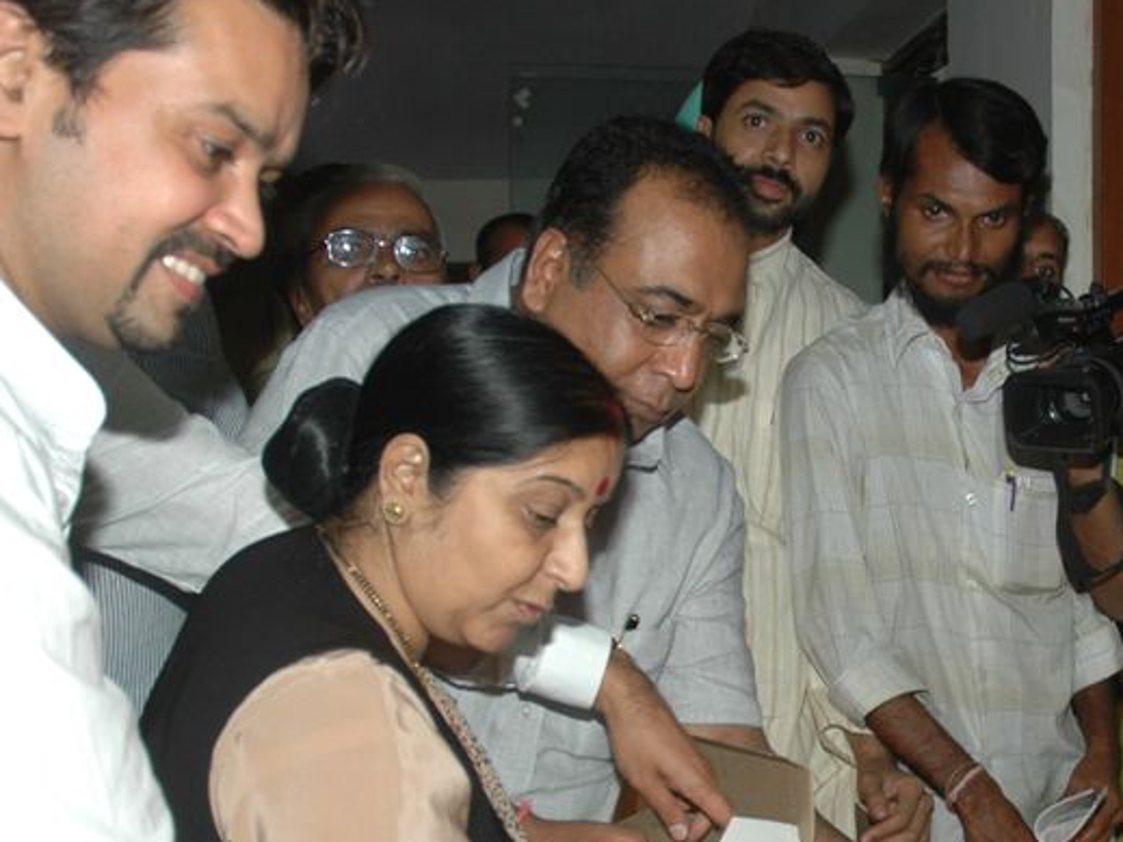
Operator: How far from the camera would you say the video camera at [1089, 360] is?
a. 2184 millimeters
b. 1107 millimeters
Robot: a
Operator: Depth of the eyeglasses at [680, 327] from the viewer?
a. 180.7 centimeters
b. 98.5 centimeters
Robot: a
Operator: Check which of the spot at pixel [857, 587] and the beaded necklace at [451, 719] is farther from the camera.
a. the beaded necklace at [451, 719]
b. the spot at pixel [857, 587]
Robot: b
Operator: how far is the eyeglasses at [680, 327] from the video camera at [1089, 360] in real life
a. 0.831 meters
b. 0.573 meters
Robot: b
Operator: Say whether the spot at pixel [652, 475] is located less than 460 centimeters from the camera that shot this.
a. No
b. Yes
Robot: b
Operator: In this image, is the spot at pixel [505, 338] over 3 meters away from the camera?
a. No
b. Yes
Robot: a
